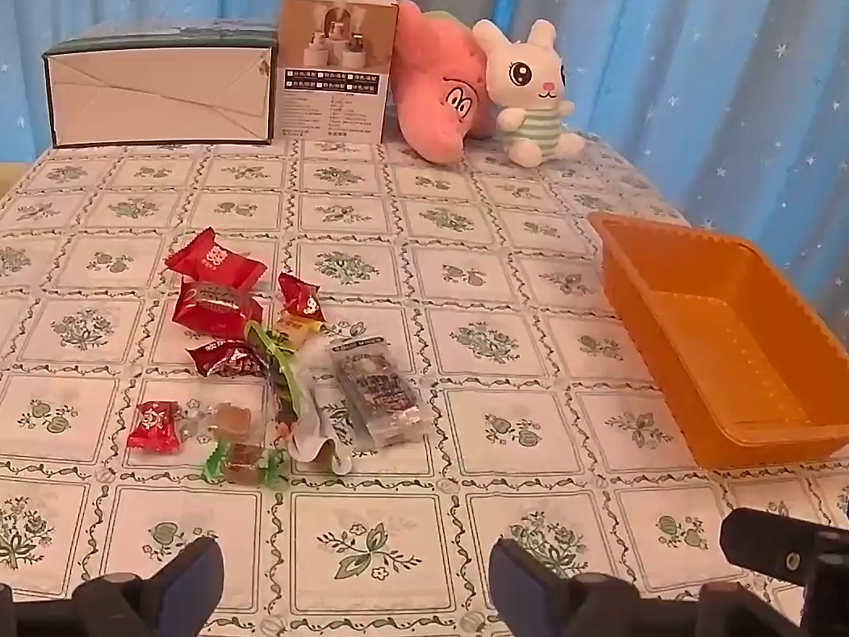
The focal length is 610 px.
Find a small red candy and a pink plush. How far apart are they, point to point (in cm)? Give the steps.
Small red candy: pixel (152, 425), depth ≈ 34.8 cm
Pink plush: pixel (443, 90), depth ≈ 66.3 cm
Gap in the image plane ≈ 45.5 cm
Depth gap = 66.3 − 34.8 = 31.5 cm
Distance = √(gap in the image plane² + depth gap²) = √(45.5² + 31.5²) = 55.3 cm
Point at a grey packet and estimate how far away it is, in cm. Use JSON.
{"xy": [378, 390], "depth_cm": 38.0}
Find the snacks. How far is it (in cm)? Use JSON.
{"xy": [260, 370], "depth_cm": 40.4}
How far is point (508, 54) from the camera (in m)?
0.626
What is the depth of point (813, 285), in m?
1.017
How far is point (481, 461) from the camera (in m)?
0.376
